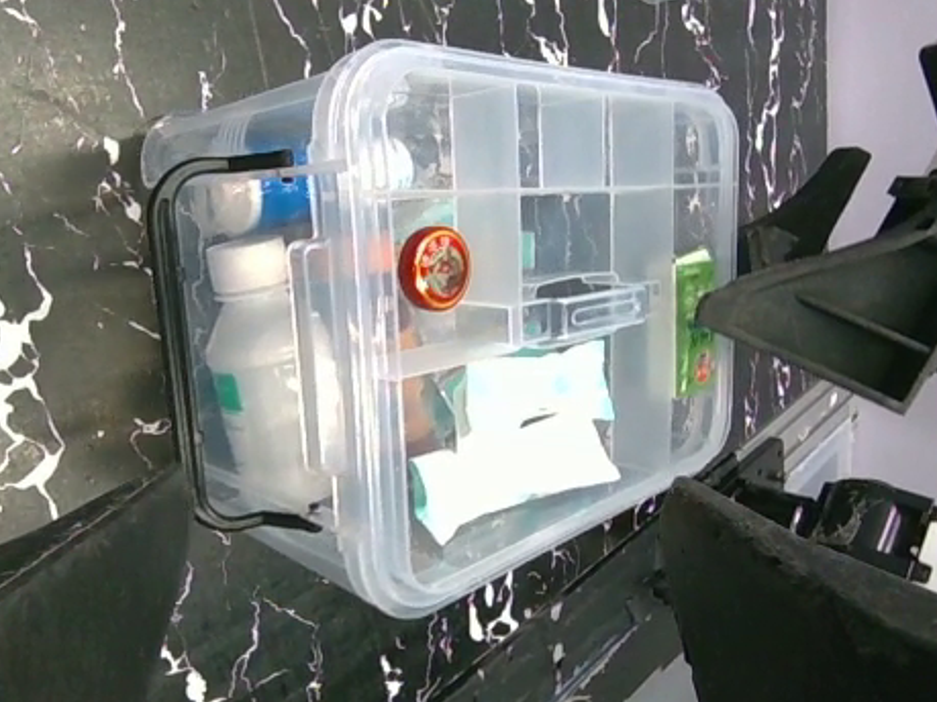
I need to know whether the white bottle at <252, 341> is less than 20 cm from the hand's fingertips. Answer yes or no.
Yes

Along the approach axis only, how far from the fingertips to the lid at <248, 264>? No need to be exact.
To be level with the lid at <248, 264>, the gripper must still advance 0.08 m.

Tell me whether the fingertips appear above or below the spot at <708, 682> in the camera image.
The fingertips appear above the spot at <708, 682> in the camera image.

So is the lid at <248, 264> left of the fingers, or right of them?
The side of the gripper that the lid at <248, 264> is on is the left.

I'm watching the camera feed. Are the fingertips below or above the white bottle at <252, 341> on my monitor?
In the picture, the fingertips are below the white bottle at <252, 341>.

